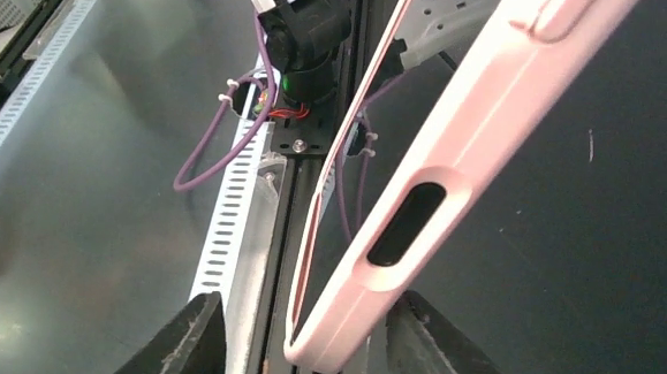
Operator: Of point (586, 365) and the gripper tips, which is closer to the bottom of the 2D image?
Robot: Point (586, 365) is nearer the bottom of the 2D image than the gripper tips.
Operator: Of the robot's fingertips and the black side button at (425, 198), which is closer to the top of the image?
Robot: The black side button at (425, 198) is closer to the top edge than the robot's fingertips.
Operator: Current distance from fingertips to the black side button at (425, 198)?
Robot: The fingertips are 1.8 inches from the black side button at (425, 198).
